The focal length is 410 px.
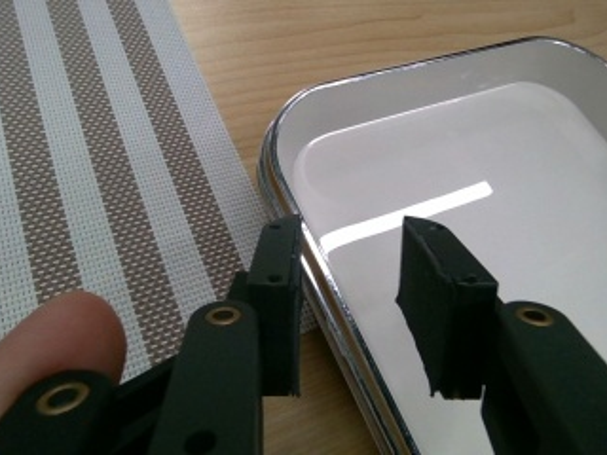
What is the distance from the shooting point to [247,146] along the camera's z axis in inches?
6.22

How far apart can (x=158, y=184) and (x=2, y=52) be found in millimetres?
80

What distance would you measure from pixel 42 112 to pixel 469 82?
0.559 feet

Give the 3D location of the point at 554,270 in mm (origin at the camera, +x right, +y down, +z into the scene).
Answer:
(98, 17, 157)

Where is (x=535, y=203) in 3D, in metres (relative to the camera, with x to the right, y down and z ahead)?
(0.097, -0.010, 0.169)

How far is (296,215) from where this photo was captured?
101 mm

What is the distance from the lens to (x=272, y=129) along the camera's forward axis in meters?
0.123

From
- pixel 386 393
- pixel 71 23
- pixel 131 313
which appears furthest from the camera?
pixel 71 23

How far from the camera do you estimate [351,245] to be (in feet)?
0.451

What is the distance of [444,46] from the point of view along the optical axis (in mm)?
222

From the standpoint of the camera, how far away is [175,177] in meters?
0.144

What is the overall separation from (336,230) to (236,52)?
0.098 metres

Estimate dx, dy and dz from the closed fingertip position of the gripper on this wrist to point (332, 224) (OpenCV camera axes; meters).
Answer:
(-0.003, -0.009, 0.028)

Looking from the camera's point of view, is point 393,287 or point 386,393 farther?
point 393,287

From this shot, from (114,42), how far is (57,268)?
99 millimetres

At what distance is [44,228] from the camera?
126 millimetres

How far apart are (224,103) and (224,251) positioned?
0.066 metres

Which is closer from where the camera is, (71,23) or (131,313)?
(131,313)

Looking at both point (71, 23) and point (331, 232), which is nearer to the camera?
point (331, 232)

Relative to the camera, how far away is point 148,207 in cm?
13.7

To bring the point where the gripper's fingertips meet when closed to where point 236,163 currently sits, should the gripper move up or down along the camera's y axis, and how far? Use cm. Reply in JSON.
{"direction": "up", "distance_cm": 3.1}

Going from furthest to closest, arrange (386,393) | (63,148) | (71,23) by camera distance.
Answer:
(71,23) > (63,148) > (386,393)

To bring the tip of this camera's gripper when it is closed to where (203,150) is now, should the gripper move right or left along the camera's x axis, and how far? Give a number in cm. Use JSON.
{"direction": "left", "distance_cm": 5.0}

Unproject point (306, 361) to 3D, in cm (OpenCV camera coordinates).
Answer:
(0.1, 4.0, 12.4)

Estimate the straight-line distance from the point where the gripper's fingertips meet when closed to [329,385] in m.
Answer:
0.041

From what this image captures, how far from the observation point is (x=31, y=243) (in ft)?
0.402
